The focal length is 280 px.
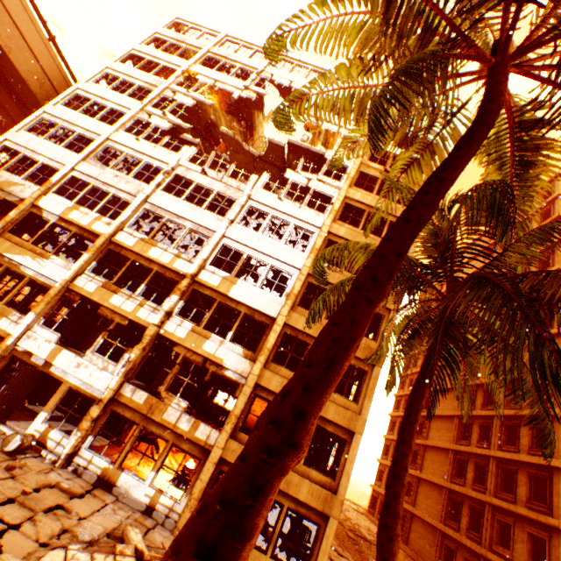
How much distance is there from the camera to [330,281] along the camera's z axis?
14.6 m

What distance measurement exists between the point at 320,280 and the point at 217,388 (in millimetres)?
33866

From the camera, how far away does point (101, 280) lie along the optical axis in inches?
541

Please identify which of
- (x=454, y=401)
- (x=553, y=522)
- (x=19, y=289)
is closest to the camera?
(x=19, y=289)

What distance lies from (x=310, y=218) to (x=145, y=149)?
11.3 m

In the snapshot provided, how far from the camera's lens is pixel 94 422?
10445mm

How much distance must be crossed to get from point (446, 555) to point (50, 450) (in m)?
28.8

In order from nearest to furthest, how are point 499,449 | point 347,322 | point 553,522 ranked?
point 347,322 < point 553,522 < point 499,449

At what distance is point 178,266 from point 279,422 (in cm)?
1353

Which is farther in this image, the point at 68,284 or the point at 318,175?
the point at 318,175

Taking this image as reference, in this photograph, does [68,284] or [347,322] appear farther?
[68,284]

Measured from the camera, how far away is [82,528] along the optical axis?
24.9ft

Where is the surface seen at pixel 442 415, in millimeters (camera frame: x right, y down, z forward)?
(16720, 13911, 29000)

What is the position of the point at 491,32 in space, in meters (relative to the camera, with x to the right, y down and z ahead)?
(4.06, -4.77, 5.40)

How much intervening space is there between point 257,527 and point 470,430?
102 feet

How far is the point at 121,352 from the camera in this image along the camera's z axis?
20.1 meters

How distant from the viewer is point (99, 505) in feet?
30.2

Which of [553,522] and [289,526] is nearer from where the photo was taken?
[289,526]

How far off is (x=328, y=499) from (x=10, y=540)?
927 centimetres

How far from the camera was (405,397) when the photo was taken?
3872 centimetres

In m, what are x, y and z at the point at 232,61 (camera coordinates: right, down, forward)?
(-3.85, -17.64, 22.62)

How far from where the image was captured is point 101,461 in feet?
34.8

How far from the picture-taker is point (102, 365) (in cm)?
1205
